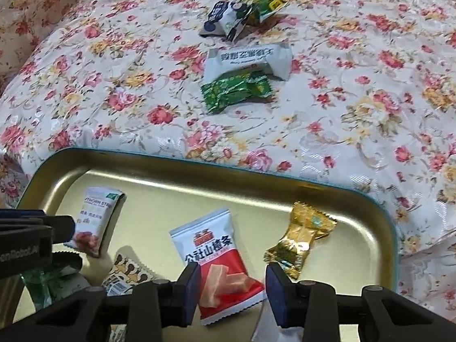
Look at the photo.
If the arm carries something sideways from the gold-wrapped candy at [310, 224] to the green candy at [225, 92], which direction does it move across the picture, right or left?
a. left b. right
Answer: a
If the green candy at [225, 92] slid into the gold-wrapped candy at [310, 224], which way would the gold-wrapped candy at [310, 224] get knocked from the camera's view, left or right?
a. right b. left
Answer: a
